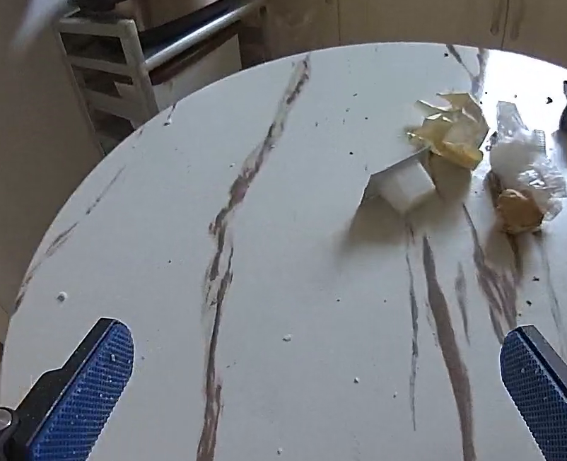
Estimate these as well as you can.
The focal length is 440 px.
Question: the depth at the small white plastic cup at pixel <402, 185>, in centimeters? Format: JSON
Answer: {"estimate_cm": 28.2}

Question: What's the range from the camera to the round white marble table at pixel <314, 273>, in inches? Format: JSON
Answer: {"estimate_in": 10.3}

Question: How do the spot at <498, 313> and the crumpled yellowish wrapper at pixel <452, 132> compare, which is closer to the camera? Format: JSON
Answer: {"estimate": "spot at <498, 313>"}

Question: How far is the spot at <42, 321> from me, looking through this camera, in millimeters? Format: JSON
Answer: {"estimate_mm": 256}

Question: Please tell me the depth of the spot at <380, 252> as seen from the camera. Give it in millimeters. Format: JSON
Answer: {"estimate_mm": 267}

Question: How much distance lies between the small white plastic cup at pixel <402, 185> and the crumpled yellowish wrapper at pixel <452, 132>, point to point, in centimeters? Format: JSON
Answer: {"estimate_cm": 6.7}

